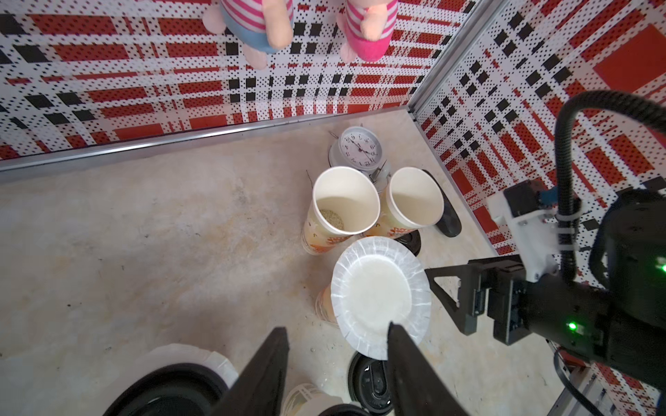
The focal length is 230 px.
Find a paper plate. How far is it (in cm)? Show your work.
Pixel: (374, 299)
Opposite edges: (334, 316), (426, 275)
Apparent span = sqrt((426 - 334)^2 + (316 - 275)^2) = 101 px
Actual span: about 11.6 cm
Depth = focal length * actual span / apparent span = 230 * 11.6 / 101 = 26.4 cm
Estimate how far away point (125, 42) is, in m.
0.307
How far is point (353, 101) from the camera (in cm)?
61.0
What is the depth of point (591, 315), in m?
0.191
